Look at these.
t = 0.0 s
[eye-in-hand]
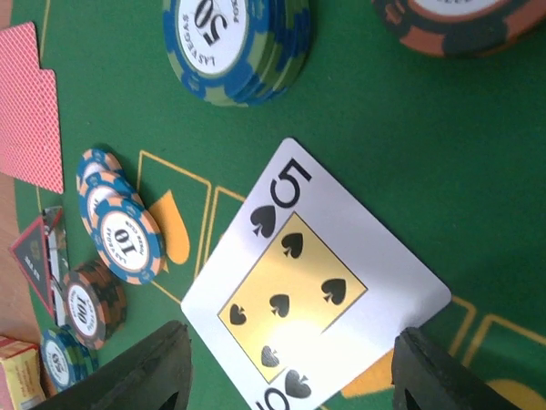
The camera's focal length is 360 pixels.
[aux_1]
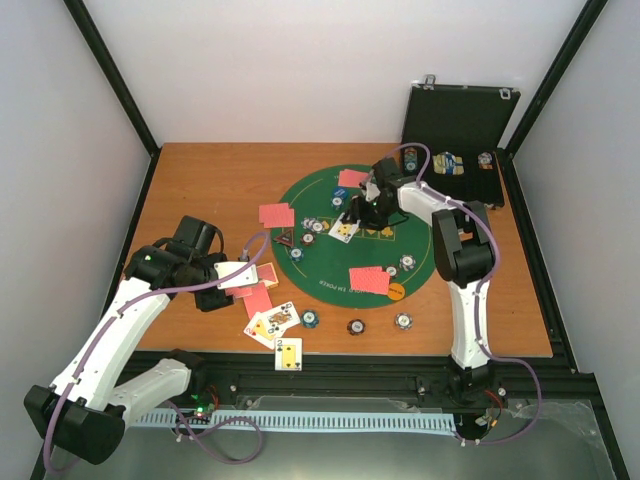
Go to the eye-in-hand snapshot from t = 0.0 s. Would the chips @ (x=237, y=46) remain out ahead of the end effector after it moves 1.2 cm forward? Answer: Yes
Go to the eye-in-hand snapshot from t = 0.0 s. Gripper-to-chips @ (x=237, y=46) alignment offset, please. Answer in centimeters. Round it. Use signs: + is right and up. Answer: (-1, 7)
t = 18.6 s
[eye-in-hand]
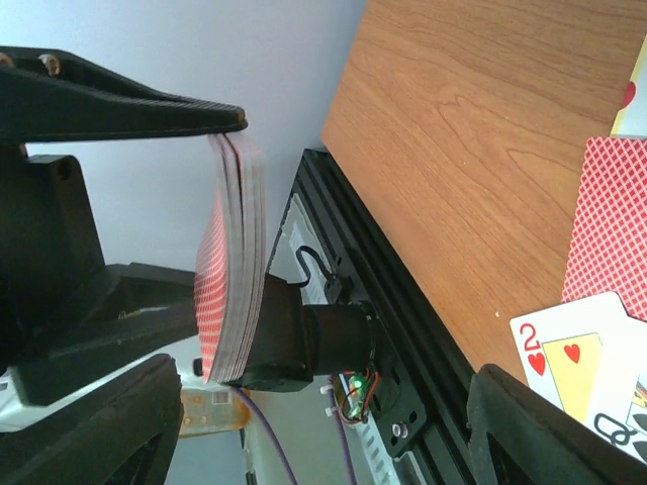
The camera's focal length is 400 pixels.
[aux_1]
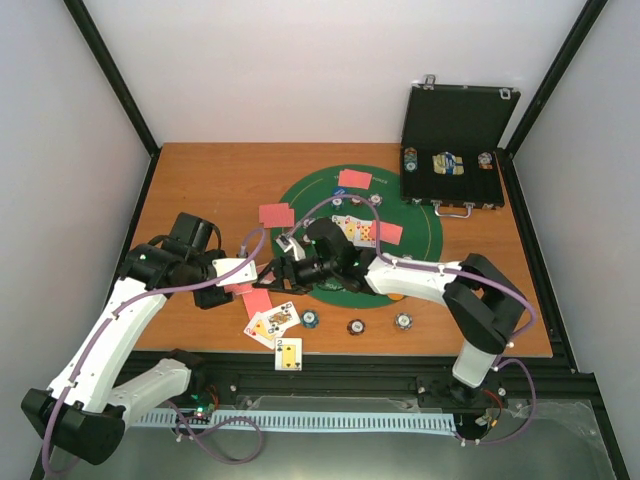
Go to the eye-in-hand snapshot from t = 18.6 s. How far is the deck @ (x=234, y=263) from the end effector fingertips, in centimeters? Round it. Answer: 4
